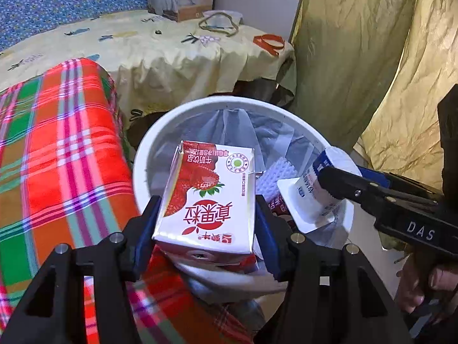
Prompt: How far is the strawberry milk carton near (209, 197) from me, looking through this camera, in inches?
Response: I'd estimate 4.1in.

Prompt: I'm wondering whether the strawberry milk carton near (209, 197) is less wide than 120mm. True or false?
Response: true

